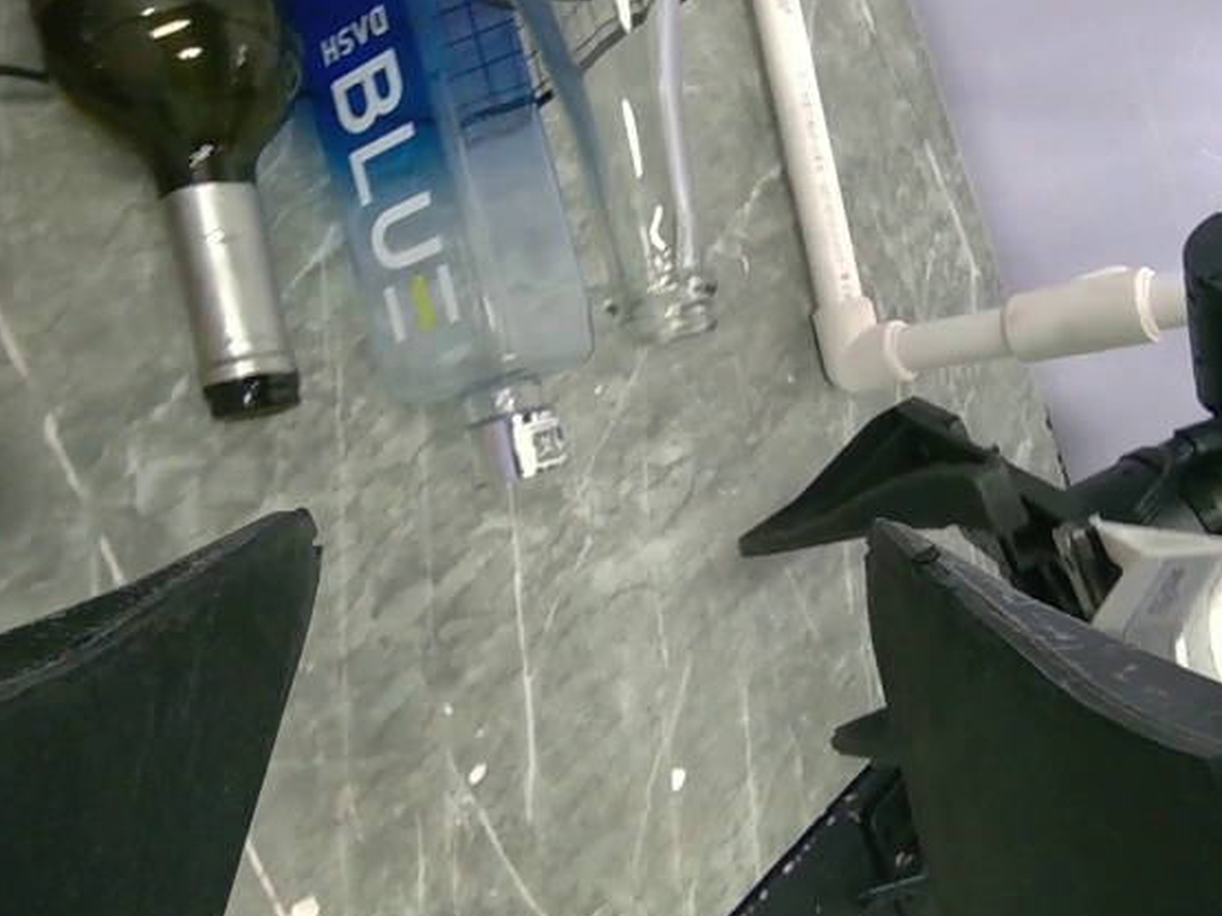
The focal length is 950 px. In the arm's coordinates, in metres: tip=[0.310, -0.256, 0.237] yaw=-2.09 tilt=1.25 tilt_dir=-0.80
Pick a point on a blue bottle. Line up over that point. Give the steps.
Blue bottle: pixel (419, 69)
Where the gripper would land: (185, 607)
Error right in the image: about 0.026 m
Error up in the image: about 0.168 m
Image right, in the arm's axes = (cos(yaw), sin(yaw)) = (cos(-2.09), sin(-2.09)) = (-0.496, -0.868)
Image up, in the arm's axes = (-sin(yaw), cos(yaw)) = (0.868, -0.496)
Move = error right * image right + error up * image up = 0.026 * (-0.496, -0.868) + 0.168 * (0.868, -0.496) = (0.133, -0.106) m
Goal = tip + move = (0.310, -0.256) + (0.133, -0.106) = (0.443, -0.362) m
Distance to move = sqrt(0.133^2 + (-0.106)^2) = 0.170 m
Lined up to begin with (within 0.02 m)? 0.170 >= 0.02, so no
